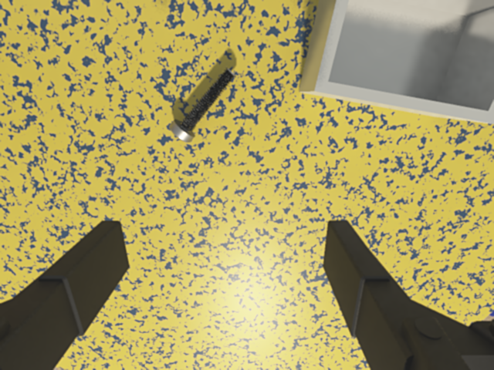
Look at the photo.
**does the gripper need to shift right to line up with the tray near [405, 55]
(Y/N)**
Y

**Which way should the end effector shift to line up with the spot at [76, 71], left or right?**
left

**If the gripper were to line up with the bolt near [201, 108], would it shift left or right?**
left

